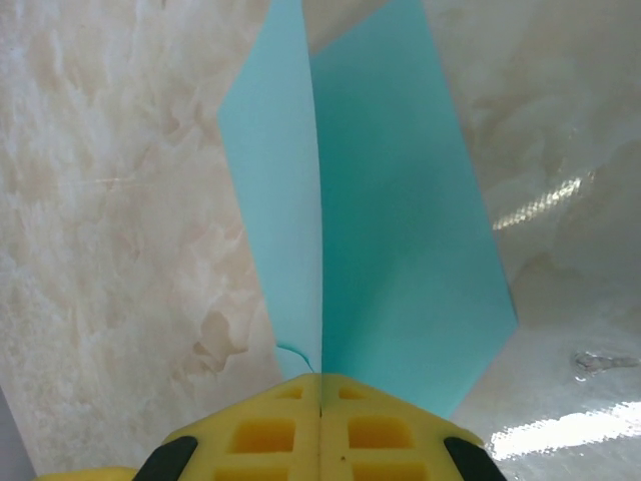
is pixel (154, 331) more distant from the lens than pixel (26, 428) no
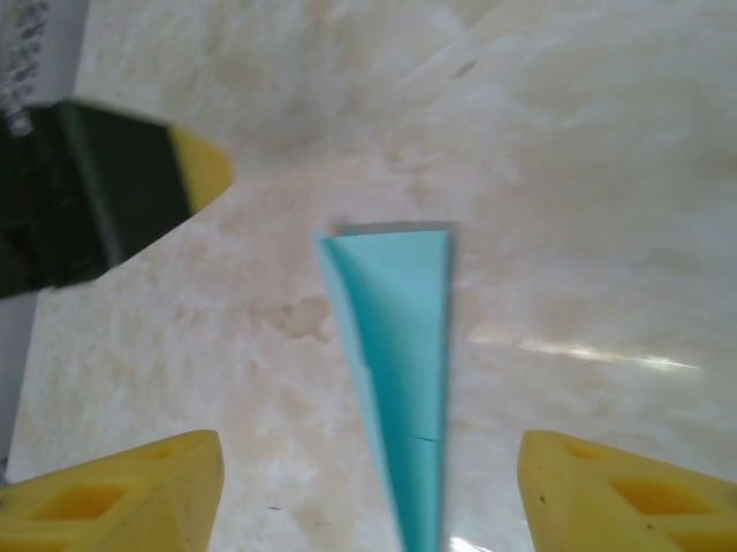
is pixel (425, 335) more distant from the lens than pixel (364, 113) no
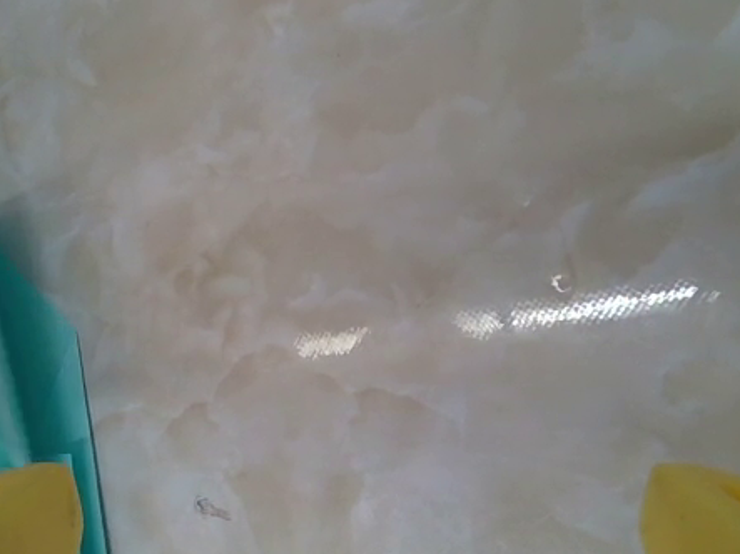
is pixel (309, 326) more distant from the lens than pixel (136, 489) no
